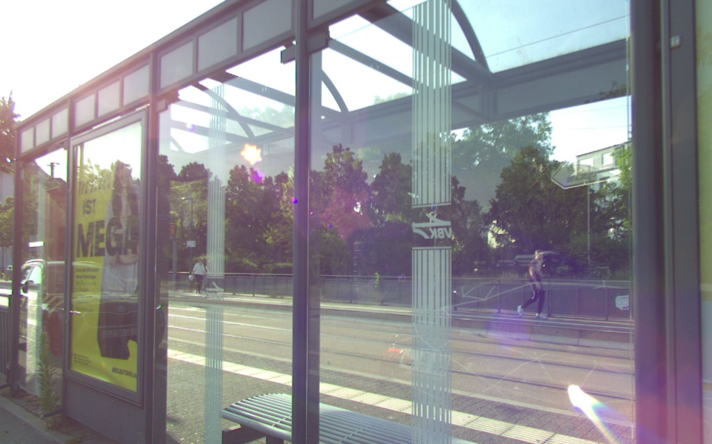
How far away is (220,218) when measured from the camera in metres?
2.65

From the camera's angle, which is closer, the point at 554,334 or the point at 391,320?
the point at 554,334

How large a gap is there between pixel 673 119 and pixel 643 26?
240 mm

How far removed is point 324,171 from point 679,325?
11571 millimetres

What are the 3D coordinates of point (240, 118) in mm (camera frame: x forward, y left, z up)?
(2845, 642, 558)

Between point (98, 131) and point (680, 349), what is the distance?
9519 millimetres

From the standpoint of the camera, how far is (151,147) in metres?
3.11

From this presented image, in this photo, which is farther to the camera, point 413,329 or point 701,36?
point 413,329

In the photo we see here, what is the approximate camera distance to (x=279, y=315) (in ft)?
51.8

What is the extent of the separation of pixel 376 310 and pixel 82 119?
433 inches

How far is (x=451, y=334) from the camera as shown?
11.5m

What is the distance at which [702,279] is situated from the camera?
19470 mm

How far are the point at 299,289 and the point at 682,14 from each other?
62.1 feet

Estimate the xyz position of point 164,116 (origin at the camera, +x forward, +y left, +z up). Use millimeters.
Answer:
(3188, 1188, 632)

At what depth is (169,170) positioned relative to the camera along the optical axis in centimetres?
320

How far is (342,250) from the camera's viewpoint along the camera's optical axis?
28.3 m

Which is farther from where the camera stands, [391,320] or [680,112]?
[391,320]

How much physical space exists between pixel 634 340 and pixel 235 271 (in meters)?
8.98

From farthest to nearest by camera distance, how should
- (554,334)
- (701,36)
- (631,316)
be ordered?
(631,316), (554,334), (701,36)

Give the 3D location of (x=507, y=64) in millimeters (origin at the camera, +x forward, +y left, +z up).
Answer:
(1596, -474, 476)

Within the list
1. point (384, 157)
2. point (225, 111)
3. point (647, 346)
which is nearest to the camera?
point (384, 157)

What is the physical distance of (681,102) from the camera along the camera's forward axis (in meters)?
1.20

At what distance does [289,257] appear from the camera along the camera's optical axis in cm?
213
